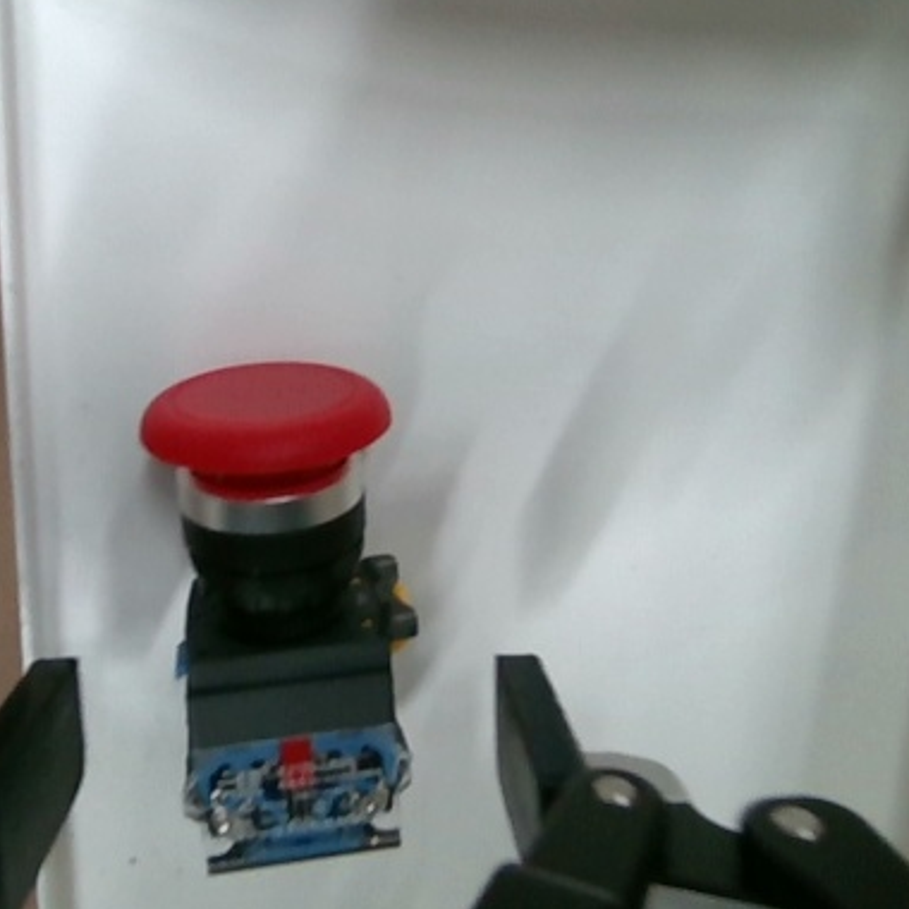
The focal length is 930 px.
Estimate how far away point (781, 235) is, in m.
0.164
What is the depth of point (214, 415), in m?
0.136
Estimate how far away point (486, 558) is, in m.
0.172
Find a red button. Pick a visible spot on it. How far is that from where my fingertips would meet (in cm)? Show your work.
Where the fingertips would meet: at (286, 690), depth ≈ 16.4 cm
Red button: at (271, 422), depth ≈ 13.3 cm
Forward = object depth - fingertip depth = 13.3 - 16.4 = -3.1 cm
Right of the fingertips ≈ 0.0 cm
Down from the fingertips ≈ -5.0 cm
Straight-line distance = sqrt(forward^2 + right^2 + down^2) = sqrt((-3.1)^2 + 0.0^2 + (-5.0)^2) = 5.9 cm
